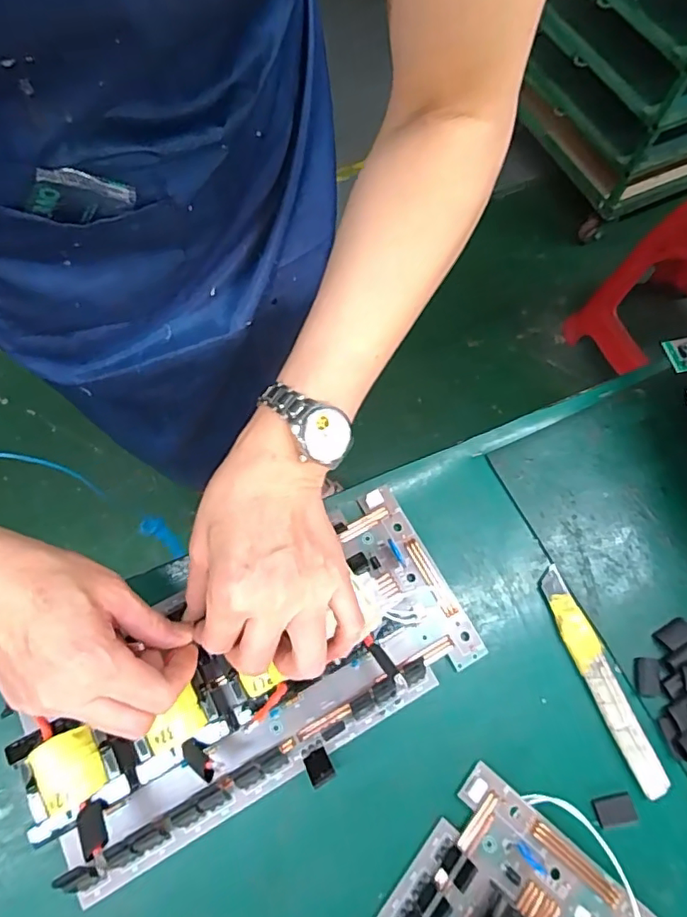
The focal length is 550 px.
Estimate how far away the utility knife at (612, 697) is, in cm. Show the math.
Edge pixels: (545, 570), (663, 797)
Real span across the view ≈ 17.5 cm
Span in the image = √((663 − 545)² + (797 − 570)²) = 256 px
Distance = focal length × real span ÷ span in the image = 550 × 17.5 ÷ 256 = 37.6 cm
